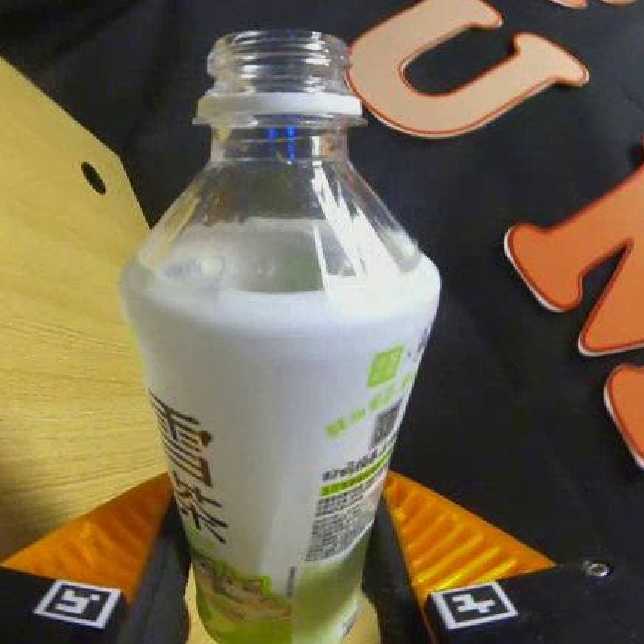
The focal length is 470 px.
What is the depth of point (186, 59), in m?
0.636
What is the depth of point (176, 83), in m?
0.647
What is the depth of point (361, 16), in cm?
56.7
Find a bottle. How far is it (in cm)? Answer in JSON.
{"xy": [281, 287], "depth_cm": 7.4}
